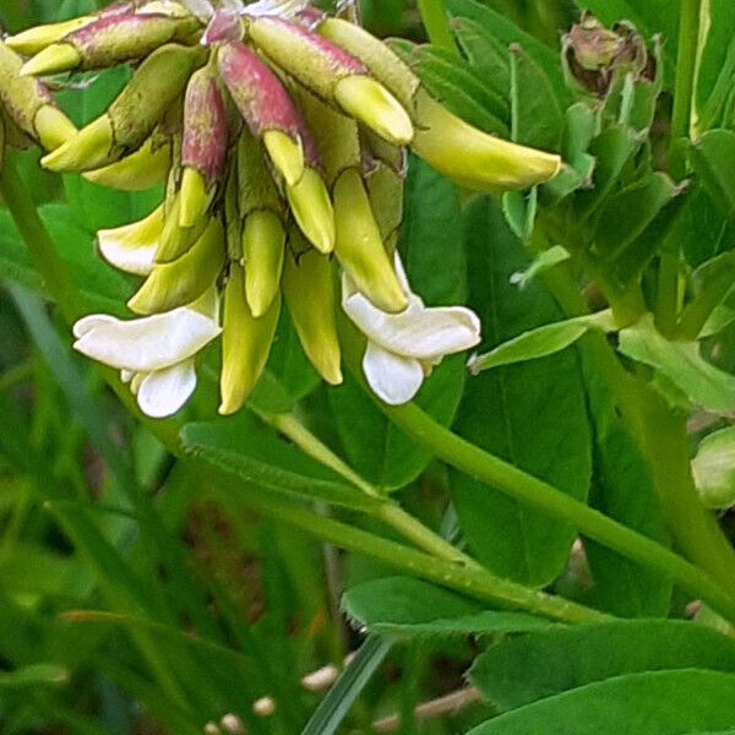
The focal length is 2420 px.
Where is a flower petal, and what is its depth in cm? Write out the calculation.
Position in the image: (147, 339)
Opposite edges: (75, 348), (219, 331)
Size in the image = √((219 - 75)² + (348 - 331)²) = 145 px
Real size ≈ 1.1 cm
Distance = focal length · real size / size in the image = 2420 · 1.1 / 145 = 18.4 cm
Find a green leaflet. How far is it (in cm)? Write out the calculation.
Position in the image: (517, 415)
Opposite edges: (491, 202), (532, 584)
Size in the image = √((532 - 491)² + (584 - 202)²) = 384 px
Real size ≈ 3.7 cm
Distance = focal length · real size / size in the image = 2420 · 3.7 / 384 = 23.3 cm
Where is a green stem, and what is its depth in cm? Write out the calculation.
Position in the image: (414, 560)
Opposite edges: (212, 486), (605, 619)
Size in the image = √((605 - 212)² + (619 - 486)²) = 415 px
Real size ≈ 3.7 cm
Distance = focal length · real size / size in the image = 2420 · 3.7 / 415 = 21.6 cm
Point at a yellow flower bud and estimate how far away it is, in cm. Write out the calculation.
Position in the image: (130, 112)
Opposite edges: (54, 170), (197, 48)
Size in the image = √((197 - 54)² + (170 - 48)²) = 188 px
Real size ≈ 1.4 cm
Distance = focal length · real size / size in the image = 2420 · 1.4 / 188 = 18.0 cm
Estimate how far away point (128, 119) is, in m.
0.173
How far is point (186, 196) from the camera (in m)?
0.167
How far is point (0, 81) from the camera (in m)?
0.190
